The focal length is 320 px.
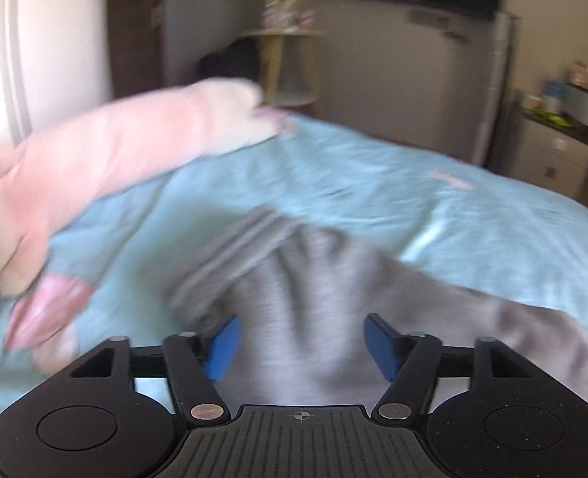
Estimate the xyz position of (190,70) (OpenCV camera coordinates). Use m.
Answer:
(-0.779, -1.261, 2.058)

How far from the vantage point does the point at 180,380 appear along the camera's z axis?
7.2cm

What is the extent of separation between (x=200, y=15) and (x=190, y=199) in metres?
2.101

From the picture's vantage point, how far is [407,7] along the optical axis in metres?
1.323

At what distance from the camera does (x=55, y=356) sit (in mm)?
213

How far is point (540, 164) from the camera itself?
3.507 feet

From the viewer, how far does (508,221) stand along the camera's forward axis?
0.384m

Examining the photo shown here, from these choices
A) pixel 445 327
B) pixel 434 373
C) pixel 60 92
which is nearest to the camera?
pixel 434 373

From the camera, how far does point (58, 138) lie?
13.13 inches

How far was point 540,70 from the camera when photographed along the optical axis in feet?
3.538

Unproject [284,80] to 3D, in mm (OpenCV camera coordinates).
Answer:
(-68, -1001, 1833)

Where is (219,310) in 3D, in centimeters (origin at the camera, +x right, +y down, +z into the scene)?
(-5.7, 5.5, 23.7)

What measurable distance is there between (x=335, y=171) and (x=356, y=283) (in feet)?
0.855

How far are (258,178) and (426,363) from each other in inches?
16.43

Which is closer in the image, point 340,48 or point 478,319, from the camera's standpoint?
point 478,319

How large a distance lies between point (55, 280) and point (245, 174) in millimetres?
311

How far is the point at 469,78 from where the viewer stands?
136.0cm

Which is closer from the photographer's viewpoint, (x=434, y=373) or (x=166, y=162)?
(x=434, y=373)

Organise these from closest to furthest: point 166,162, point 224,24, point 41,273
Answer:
point 41,273, point 166,162, point 224,24

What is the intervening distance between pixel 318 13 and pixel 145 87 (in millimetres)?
1571

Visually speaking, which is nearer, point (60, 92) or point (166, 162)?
point (166, 162)

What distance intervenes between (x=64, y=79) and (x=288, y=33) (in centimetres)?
110.3

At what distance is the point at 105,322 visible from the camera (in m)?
0.253
